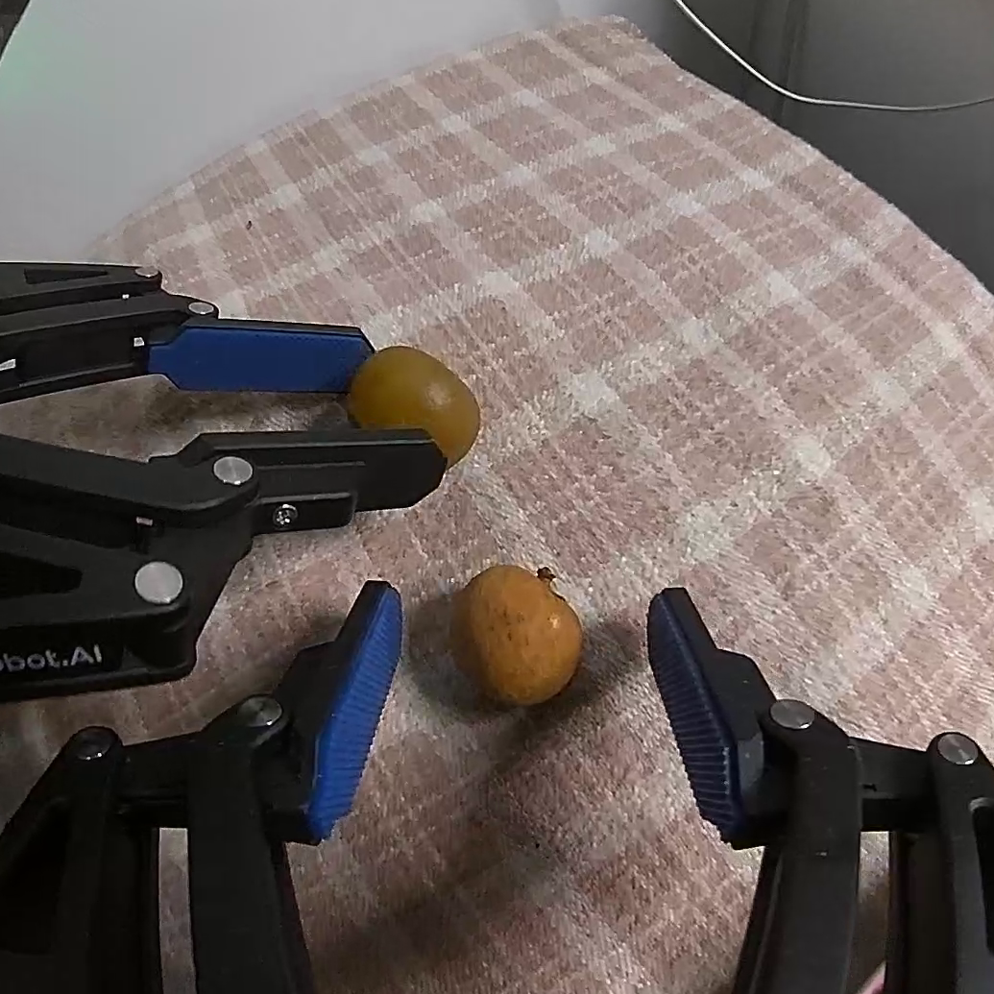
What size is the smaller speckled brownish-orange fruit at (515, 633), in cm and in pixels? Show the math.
Actual size ≈ 3.0 cm
Edges: (478, 573), (554, 697)
Size in the image = √((554 − 478)² + (697 − 573)²) = 145 px
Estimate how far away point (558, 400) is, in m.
0.160
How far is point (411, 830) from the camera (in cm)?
10.9
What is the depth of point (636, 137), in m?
0.217
